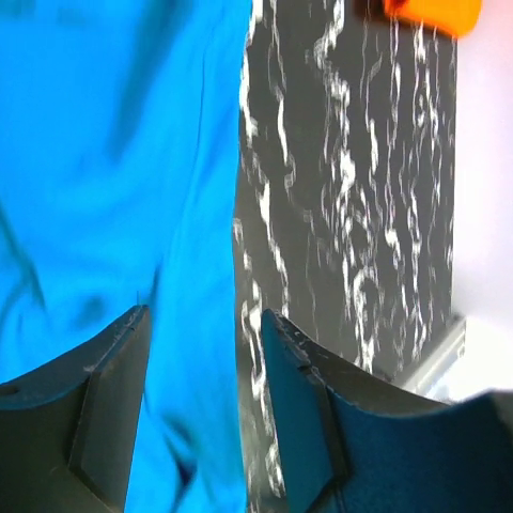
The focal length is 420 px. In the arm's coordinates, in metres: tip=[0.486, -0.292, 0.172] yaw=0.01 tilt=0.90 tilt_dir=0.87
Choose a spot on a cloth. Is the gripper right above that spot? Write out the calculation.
Cloth: pixel (53, 138)
Going straight down, the gripper lands at: (59, 248)
Error right in the image: about 0.001 m
Error up in the image: about 0.065 m
Image right, in the arm's axes = (cos(yaw), sin(yaw)) = (cos(0.01), sin(0.01)) = (1.000, 0.010)
Image up, in the arm's axes = (-sin(yaw), cos(yaw)) = (-0.010, 1.000)
Move = error right * image right + error up * image up = 0.001 * (1.000, 0.010) + 0.065 * (-0.010, 1.000) = (0.000, 0.065) m
Target = tip + move = (0.486, -0.292) + (0.000, 0.065) = (0.486, -0.227) m
Distance to move = sqrt(0.000^2 + 0.065^2) = 0.065 m
Lined up (within 0.02 m)? 0.065 >= 0.02, so no
